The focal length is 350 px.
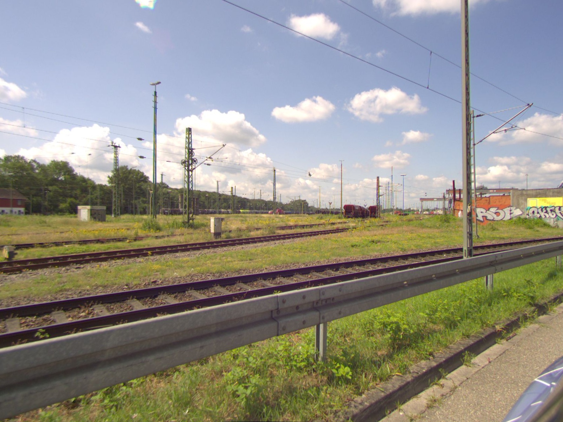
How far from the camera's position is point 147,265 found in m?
10.2

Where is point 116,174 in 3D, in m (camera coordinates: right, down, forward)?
(-27.37, -5.80, 56.74)

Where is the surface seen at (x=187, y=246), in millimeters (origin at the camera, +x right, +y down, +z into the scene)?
(-4743, 1696, 17282)

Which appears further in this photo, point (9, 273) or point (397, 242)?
point (397, 242)

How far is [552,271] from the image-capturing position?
7.36m

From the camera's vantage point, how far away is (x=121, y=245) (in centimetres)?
1657

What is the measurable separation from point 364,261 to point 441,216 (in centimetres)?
3619

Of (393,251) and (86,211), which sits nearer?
(393,251)

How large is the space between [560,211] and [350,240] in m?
30.2

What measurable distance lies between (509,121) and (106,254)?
21.8 metres

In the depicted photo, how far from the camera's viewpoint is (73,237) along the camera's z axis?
20811mm

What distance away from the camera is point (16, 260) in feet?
39.7

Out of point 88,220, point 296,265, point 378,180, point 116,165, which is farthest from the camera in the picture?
point 378,180

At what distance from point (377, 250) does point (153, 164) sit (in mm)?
21741

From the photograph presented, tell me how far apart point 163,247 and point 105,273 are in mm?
7035

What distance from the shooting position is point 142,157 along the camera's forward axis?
26.5m

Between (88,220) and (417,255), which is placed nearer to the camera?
(417,255)

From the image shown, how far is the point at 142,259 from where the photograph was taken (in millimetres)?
12613

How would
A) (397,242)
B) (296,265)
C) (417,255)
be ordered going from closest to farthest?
(296,265), (417,255), (397,242)

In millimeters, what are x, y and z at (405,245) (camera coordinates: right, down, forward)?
(5474, 1477, 15742)

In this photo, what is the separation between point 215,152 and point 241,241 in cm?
1148

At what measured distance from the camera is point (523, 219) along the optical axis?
1516 inches

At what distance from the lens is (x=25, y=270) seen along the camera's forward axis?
390 inches
